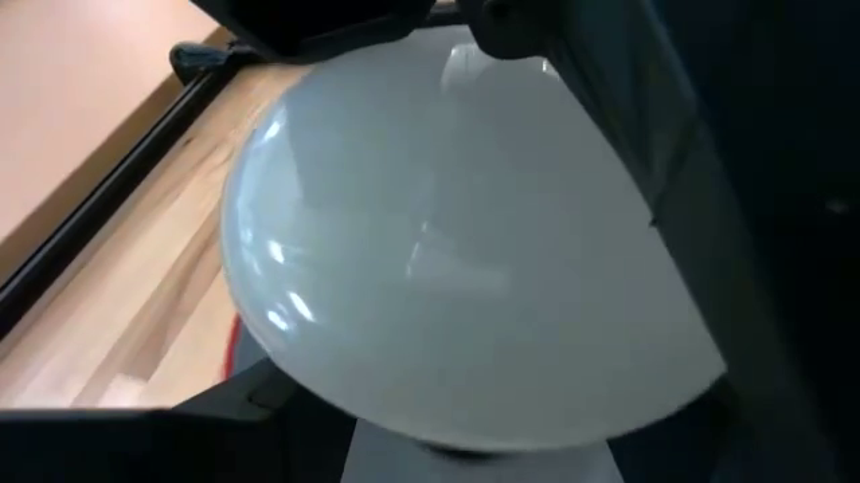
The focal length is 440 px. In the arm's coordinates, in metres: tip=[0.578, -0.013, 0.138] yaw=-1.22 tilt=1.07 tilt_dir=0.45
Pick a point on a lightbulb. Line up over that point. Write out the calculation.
Lightbulb: pixel (457, 255)
Where the gripper would land: (474, 321)
Gap right in the picture ≈ 0.001 m
Gap up in the picture ≈ -0.016 m, ignoring height (the point only appears above the landing spot because of the viewpoint)
Picture right, in the arm's axes = (cos(yaw), sin(yaw)) = (cos(-1.22), sin(-1.22)) = (0.344, -0.939)
Picture up, in the arm's axes = (-sin(yaw), cos(yaw)) = (0.939, 0.344)
Move = gap right · picture right + gap up · picture up = 0.001 · (0.344, -0.939) + (-0.016) · (0.939, 0.344) = (-0.015, -0.006) m
New position = tip + move = (0.578, -0.013) + (-0.015, -0.006) = (0.563, -0.019) m
Distance to move = √((-0.015)² + (-0.006)²) = 0.016 m
Lined up to begin with (within 0.02 m)? 0.016 < 0.02, so yes
